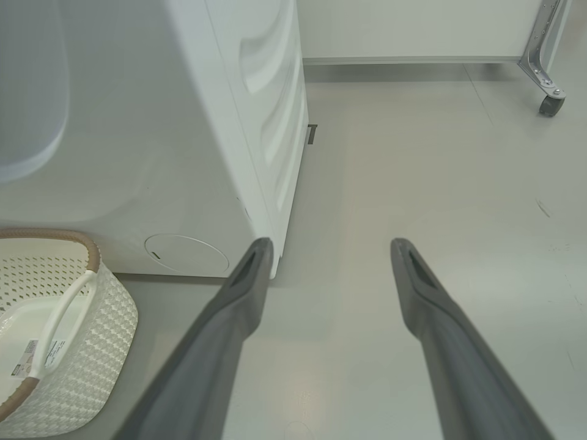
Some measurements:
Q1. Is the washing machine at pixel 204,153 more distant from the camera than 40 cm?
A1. No

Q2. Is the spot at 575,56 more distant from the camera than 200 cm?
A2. No

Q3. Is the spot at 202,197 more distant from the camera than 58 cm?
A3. No

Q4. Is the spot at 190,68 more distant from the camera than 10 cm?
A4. Yes

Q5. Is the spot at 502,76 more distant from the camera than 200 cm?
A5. No

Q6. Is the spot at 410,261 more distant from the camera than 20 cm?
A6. No

